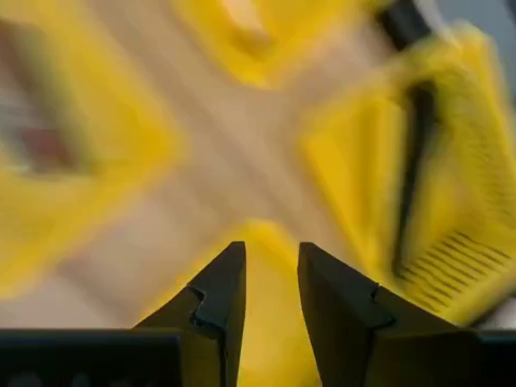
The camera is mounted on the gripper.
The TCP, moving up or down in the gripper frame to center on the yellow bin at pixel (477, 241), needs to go 6.2 centimeters down.
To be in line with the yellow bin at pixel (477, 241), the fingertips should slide 15.7 centimeters right.
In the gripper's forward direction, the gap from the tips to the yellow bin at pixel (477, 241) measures 12.5 centimeters.
